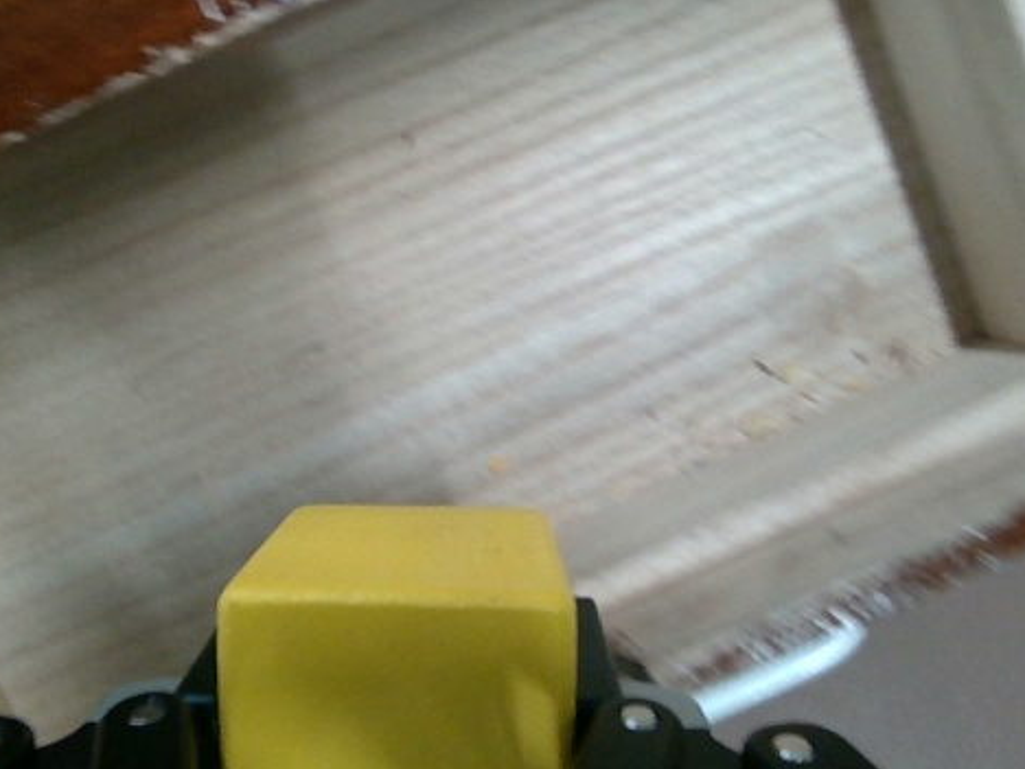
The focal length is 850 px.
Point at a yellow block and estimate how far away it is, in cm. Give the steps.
Location: (399, 638)
Endpoints: (220, 681), (574, 681)
Size in pixels = 574 - 220 = 354 px
True size ≈ 4.9 cm
Distance = focal length × true size / size in pixels = 850 × 4.9 / 354 = 11.8 cm
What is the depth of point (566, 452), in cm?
24.3
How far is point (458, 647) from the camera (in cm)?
11.6
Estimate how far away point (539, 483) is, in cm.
24.4
